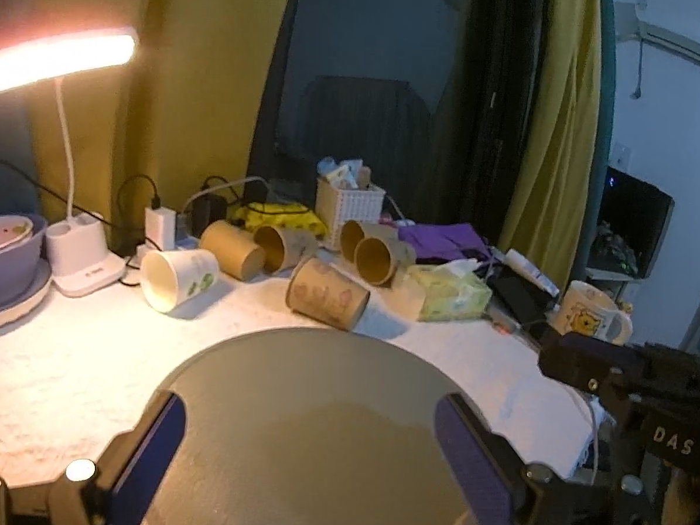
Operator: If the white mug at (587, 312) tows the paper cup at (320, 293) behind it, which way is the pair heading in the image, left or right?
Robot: right
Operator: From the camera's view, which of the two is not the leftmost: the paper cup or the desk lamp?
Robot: the paper cup
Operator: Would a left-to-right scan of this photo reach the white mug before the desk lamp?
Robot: no
